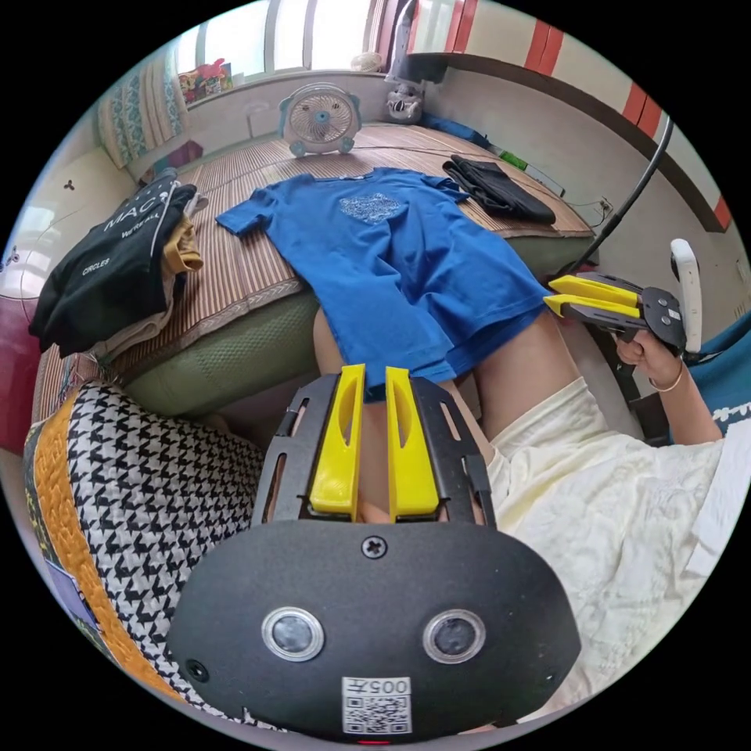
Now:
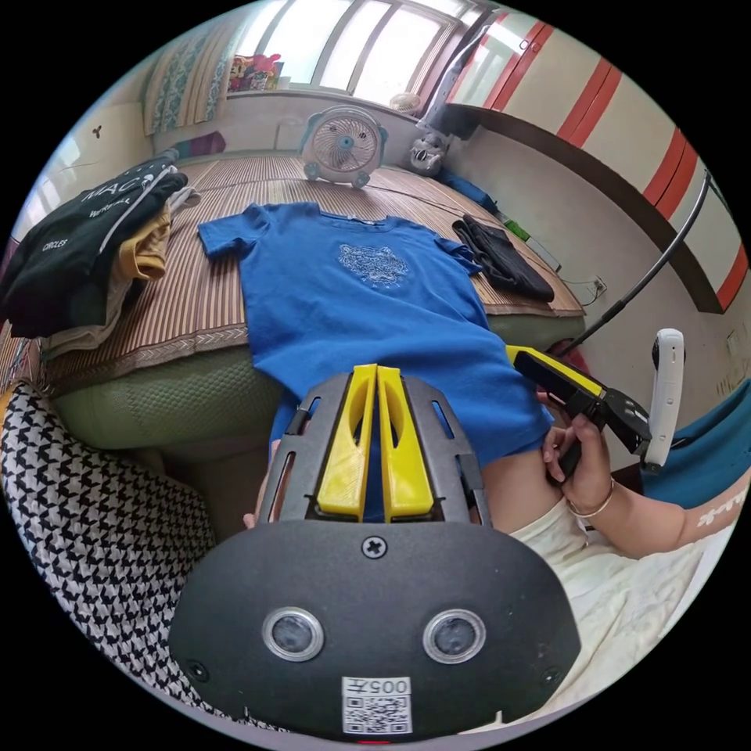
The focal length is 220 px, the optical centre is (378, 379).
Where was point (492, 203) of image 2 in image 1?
[482, 137]
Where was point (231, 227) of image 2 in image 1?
[245, 211]
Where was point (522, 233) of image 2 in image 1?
[520, 162]
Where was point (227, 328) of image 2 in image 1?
[271, 287]
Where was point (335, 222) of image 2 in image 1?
[330, 184]
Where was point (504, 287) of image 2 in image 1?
[502, 214]
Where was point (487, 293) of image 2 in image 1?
[484, 220]
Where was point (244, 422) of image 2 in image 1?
[295, 354]
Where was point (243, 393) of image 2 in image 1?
[292, 329]
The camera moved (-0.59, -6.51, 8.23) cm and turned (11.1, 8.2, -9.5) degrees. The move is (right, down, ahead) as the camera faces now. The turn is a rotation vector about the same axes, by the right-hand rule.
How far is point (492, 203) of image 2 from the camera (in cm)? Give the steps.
In image 1: (482, 137)
Lens distortion: too large to triangulate
Depth ≈ 125.0 cm
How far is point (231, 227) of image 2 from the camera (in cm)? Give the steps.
In image 1: (245, 211)
Lens distortion: too large to triangulate
Depth ≈ 35.1 cm
